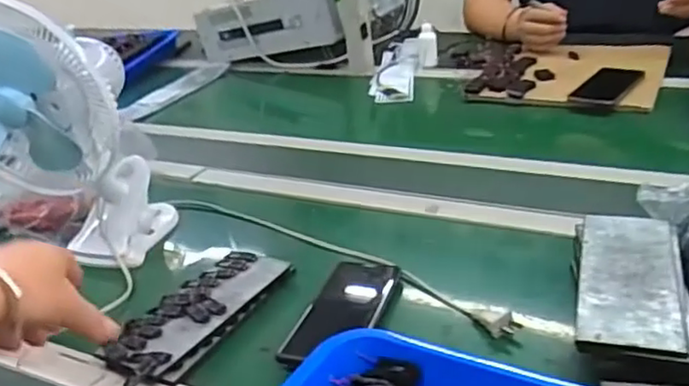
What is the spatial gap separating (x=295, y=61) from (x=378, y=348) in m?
1.060

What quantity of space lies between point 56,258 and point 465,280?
42.4 cm

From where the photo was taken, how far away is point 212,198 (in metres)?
0.904

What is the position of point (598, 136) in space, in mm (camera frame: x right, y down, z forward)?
(613, -136, 1559)

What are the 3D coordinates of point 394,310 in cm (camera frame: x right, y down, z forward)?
(5.0, 11.8, 65.0)

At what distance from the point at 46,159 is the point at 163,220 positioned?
17.8cm

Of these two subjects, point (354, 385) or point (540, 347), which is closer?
point (354, 385)

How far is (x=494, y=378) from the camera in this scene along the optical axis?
1.607ft

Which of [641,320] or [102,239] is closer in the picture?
[641,320]

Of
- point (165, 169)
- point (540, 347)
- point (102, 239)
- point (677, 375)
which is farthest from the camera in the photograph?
point (165, 169)

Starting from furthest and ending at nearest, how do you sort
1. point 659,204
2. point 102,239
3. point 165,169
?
point 165,169 > point 102,239 > point 659,204

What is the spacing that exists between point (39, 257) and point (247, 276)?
28.9 cm

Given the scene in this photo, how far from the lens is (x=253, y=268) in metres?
0.710

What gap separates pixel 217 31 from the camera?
153.6 cm

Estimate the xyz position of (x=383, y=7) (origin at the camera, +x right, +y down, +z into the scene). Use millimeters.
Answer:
(95, -448, 1589)

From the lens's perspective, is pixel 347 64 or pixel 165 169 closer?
pixel 165 169

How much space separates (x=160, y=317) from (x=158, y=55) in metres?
1.222

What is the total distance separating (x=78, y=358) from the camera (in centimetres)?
63.2

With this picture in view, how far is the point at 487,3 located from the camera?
1614mm

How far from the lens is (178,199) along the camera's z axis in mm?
898

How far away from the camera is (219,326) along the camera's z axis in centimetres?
62.7

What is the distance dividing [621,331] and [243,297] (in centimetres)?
35.6

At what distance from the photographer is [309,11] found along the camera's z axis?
1421mm
